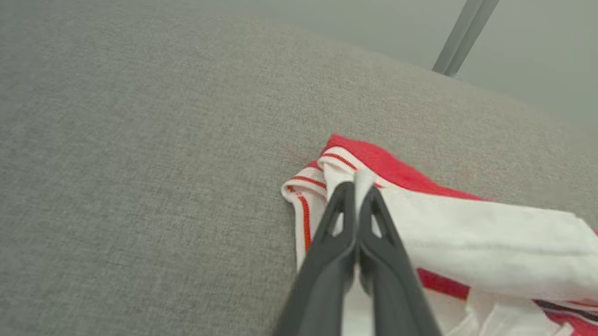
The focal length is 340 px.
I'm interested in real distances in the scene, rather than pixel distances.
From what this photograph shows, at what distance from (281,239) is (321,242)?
3.44 inches

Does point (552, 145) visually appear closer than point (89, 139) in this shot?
No

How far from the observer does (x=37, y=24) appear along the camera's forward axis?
25.7 centimetres

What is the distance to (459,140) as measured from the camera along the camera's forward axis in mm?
257

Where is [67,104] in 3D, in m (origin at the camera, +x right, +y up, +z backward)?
(-0.126, 0.035, -0.201)

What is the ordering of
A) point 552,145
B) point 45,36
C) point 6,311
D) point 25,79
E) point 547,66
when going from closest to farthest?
1. point 6,311
2. point 25,79
3. point 45,36
4. point 552,145
5. point 547,66

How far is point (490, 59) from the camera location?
66.6 cm

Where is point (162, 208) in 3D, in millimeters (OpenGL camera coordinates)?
(-62, -19, -164)

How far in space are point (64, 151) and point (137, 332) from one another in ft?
0.329

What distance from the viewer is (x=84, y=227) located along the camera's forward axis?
5.99 inches

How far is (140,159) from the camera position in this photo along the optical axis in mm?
182

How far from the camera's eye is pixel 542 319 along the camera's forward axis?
13.9 centimetres

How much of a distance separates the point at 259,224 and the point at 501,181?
7.09 inches

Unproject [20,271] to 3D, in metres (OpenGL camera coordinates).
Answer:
(-0.104, -0.039, -0.136)

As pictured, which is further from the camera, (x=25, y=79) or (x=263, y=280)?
(x=25, y=79)

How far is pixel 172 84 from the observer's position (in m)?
0.231

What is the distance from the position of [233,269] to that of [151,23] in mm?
231

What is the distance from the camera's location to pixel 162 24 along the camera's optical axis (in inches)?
11.40

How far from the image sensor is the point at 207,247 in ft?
0.508

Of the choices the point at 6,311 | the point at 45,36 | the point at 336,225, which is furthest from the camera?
the point at 45,36

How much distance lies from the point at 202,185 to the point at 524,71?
76.5 centimetres

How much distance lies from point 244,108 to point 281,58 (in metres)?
0.085

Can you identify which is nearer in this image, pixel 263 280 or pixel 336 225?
pixel 336 225
